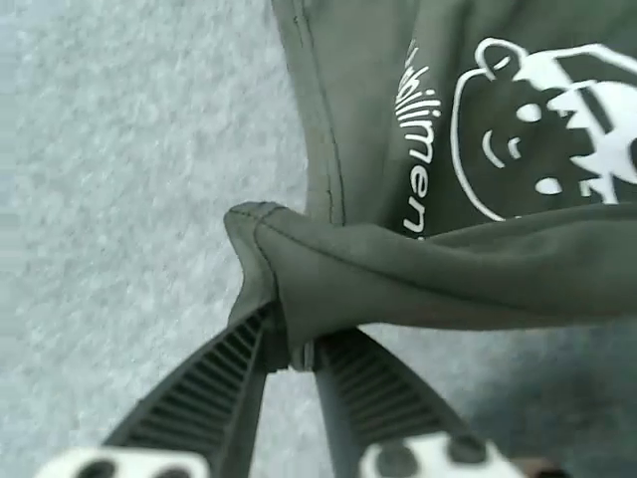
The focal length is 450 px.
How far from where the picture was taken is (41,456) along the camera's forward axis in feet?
1.034

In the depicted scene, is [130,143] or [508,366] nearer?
[508,366]

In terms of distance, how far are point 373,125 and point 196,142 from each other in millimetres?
121

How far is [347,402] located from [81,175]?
28.9 cm

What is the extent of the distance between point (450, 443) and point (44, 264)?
1.066ft

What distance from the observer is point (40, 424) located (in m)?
0.316

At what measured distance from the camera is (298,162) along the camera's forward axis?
27.7 cm

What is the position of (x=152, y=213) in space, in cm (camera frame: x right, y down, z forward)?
(-10.9, -1.7, 30.0)

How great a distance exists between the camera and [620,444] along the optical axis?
229mm

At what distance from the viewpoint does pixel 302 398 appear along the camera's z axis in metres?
0.271

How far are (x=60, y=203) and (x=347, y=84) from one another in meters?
0.218

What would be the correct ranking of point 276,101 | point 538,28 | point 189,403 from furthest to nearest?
point 276,101
point 538,28
point 189,403

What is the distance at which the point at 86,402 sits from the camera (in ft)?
1.009

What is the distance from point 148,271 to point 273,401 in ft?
0.387

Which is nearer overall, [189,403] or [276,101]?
[189,403]

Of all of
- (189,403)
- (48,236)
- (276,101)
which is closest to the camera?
(189,403)

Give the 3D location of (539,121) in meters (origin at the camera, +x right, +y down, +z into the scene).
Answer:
(0.111, -0.058, 0.224)

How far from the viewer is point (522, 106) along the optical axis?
8.92 inches

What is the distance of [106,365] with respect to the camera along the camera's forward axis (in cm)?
30.5

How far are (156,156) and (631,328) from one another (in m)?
0.295

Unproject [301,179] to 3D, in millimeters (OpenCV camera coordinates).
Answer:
(-9, -37, 276)

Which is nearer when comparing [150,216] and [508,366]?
[508,366]

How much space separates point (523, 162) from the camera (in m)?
0.226
